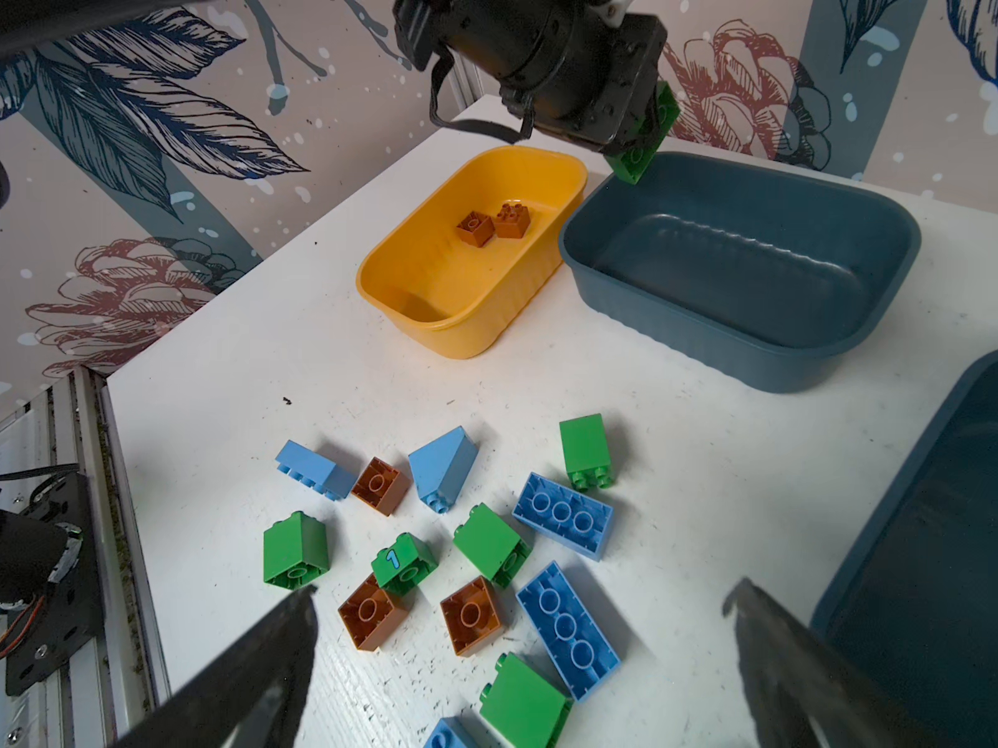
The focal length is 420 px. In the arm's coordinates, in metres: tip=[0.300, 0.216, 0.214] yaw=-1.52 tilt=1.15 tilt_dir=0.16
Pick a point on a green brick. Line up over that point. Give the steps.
Green brick: pixel (402, 565)
Spot straight below the gripper: (604, 674)
Offset right in the image: about -0.127 m
Offset up in the image: about 0.060 m
Image right, in the arm's axes = (cos(yaw), sin(yaw)) = (cos(-1.52), sin(-1.52)) = (0.051, -0.999)
Image up, in the arm's axes = (-sin(yaw), cos(yaw)) = (0.999, 0.051)
Move = offset right * image right + offset up * image up = -0.127 * (0.051, -0.999) + 0.060 * (0.999, 0.051) = (0.053, 0.130) m
Target = tip + move = (0.300, 0.216) + (0.053, 0.130) = (0.353, 0.346) m
Distance to move = sqrt(0.053^2 + 0.130^2) = 0.140 m
Lined up to begin with (within 0.02 m)? 0.140 >= 0.02, so no
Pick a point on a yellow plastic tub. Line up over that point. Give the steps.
Yellow plastic tub: pixel (451, 292)
Spot straight below the gripper: (604, 674)
Offset right in the image: about -0.127 m
Offset up in the image: about 0.334 m
Image right, in the arm's axes = (cos(yaw), sin(yaw)) = (cos(-1.52), sin(-1.52)) = (0.051, -0.999)
Image up, in the arm's axes = (-sin(yaw), cos(yaw)) = (0.999, 0.051)
Move = offset right * image right + offset up * image up = -0.127 * (0.051, -0.999) + 0.334 * (0.999, 0.051) = (0.327, 0.144) m
Target = tip + move = (0.300, 0.216) + (0.327, 0.144) = (0.627, 0.360) m
Distance to move = sqrt(0.327^2 + 0.144^2) = 0.357 m
Lined up to begin with (within 0.02 m)? 0.357 >= 0.02, so no
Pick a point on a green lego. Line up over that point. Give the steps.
Green lego: pixel (294, 538)
Spot straight below the gripper: (604, 674)
Offset right in the image: about -0.221 m
Offset up in the image: about 0.084 m
Image right, in the arm's axes = (cos(yaw), sin(yaw)) = (cos(-1.52), sin(-1.52)) = (0.051, -0.999)
Image up, in the arm's axes = (-sin(yaw), cos(yaw)) = (0.999, 0.051)
Move = offset right * image right + offset up * image up = -0.221 * (0.051, -0.999) + 0.084 * (0.999, 0.051) = (0.073, 0.225) m
Target = tip + move = (0.300, 0.216) + (0.073, 0.225) = (0.373, 0.441) m
Distance to move = sqrt(0.073^2 + 0.225^2) = 0.237 m
Lined up to begin with (within 0.02 m)? 0.237 >= 0.02, so no
